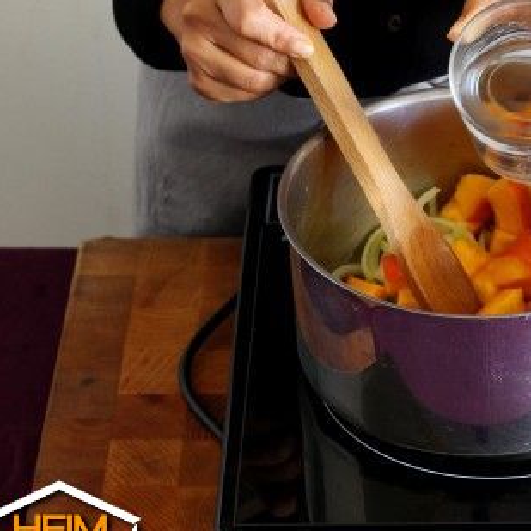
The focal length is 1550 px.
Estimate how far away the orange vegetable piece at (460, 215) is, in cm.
107.0
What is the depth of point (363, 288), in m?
1.01
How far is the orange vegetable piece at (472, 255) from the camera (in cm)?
102.1
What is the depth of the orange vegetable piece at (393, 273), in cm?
101.2
